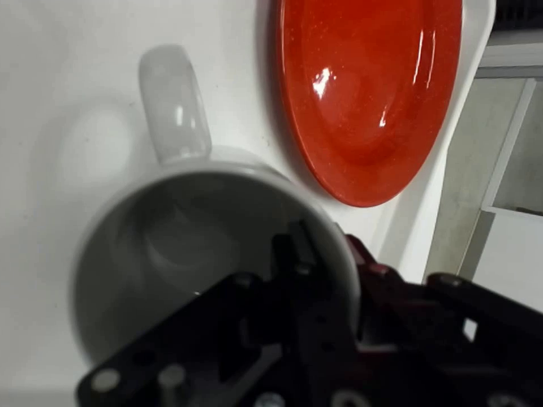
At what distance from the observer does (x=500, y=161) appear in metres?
3.260

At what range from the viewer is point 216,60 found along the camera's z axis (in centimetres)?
23.7

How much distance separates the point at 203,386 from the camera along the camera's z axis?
97mm

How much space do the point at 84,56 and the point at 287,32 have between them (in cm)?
11.9

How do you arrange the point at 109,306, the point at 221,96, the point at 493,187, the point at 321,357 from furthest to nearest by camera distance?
1. the point at 493,187
2. the point at 221,96
3. the point at 109,306
4. the point at 321,357

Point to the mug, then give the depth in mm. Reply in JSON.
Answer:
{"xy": [191, 237], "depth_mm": 195}

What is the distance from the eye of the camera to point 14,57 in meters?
0.164

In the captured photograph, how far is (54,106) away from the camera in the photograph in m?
0.179

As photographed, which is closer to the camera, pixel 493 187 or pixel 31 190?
pixel 31 190

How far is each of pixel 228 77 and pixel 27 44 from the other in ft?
0.360

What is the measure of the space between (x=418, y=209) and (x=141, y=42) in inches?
12.94

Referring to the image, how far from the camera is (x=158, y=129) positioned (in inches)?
8.53

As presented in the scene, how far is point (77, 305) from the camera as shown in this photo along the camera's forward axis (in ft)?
0.428

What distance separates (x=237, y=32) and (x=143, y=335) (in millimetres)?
200

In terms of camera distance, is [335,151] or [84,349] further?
[335,151]

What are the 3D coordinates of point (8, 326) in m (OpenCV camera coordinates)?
(-0.122, 0.057, 0.183)

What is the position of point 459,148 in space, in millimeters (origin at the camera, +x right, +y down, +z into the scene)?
(1165, -344, 2698)

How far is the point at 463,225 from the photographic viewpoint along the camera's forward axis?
3079 millimetres
